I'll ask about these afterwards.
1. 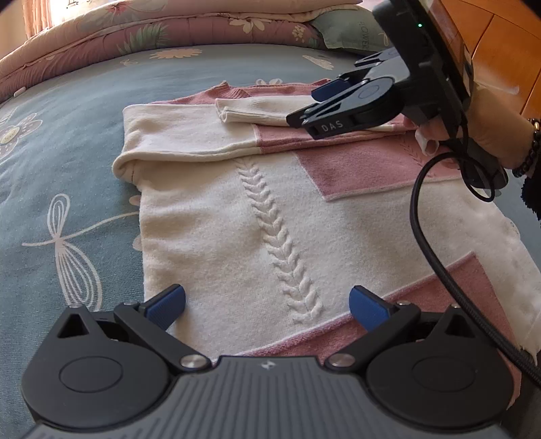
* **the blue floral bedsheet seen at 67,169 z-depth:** 211 mm
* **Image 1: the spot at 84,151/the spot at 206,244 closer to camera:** the spot at 206,244
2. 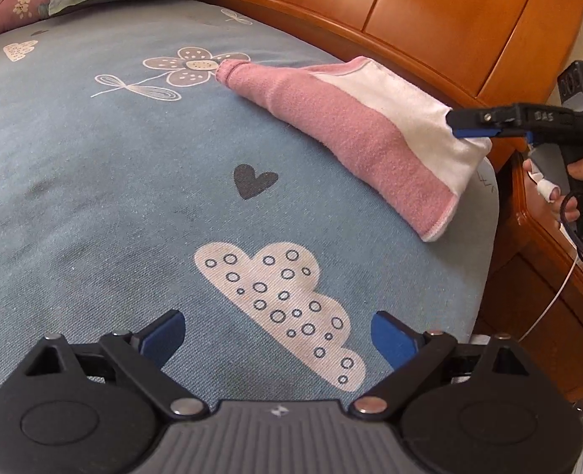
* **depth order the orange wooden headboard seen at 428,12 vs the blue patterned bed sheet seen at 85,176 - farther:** the orange wooden headboard
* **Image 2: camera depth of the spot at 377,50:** 519 mm
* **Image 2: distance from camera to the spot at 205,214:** 216 mm
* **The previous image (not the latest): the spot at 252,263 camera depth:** 167 mm
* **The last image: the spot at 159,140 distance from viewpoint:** 252 mm
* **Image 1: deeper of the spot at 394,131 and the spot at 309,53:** the spot at 309,53
